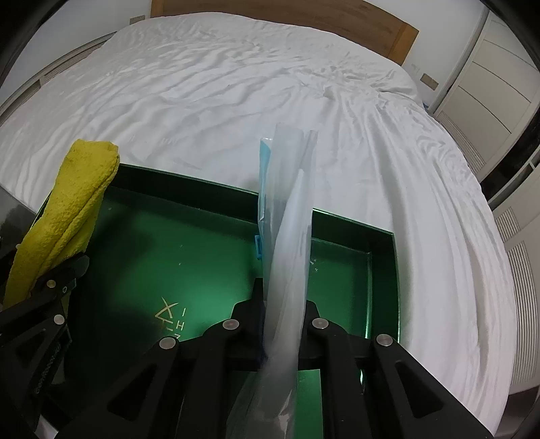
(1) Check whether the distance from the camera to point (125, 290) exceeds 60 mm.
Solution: Yes.
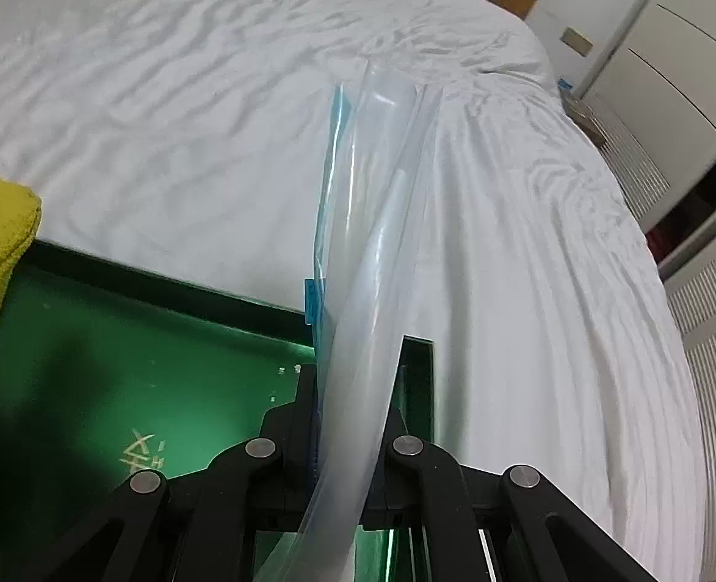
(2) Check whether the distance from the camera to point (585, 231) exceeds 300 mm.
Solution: Yes.
